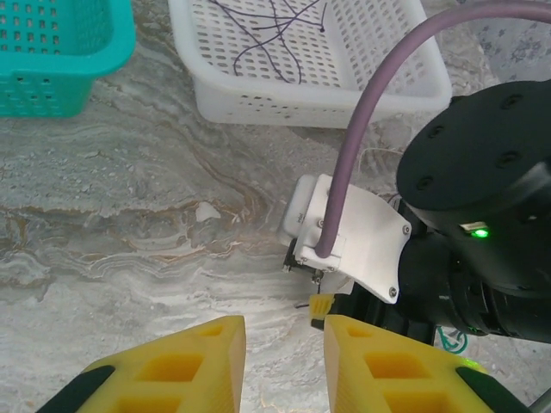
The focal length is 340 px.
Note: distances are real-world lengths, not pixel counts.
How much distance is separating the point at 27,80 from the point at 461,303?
274 mm

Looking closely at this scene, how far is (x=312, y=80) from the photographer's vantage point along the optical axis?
1.297 ft

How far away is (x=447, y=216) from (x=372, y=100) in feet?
0.169

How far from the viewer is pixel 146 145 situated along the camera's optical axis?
0.294m

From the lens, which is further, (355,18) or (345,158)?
(355,18)

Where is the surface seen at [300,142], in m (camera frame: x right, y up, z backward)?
(0.022, 0.070, -0.365)

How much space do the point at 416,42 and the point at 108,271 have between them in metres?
0.244

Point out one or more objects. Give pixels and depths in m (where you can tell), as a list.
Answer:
- teal basket (52, 77): 0.182 m
- dark wires (261, 44)
- white basket (318, 107)

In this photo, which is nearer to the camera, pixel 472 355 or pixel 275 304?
pixel 275 304

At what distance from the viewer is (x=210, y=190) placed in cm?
30.5

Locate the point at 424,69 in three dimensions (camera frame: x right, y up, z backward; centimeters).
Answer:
(14.7, 14.0, -34.1)

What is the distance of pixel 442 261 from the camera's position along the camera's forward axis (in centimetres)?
18.1

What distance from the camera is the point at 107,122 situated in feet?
0.940

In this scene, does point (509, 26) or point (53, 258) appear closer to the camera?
point (53, 258)

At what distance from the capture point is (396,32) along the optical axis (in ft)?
1.211

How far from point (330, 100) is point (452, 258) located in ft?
0.469

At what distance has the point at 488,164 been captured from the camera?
4.16 inches

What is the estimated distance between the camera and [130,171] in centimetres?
28.1
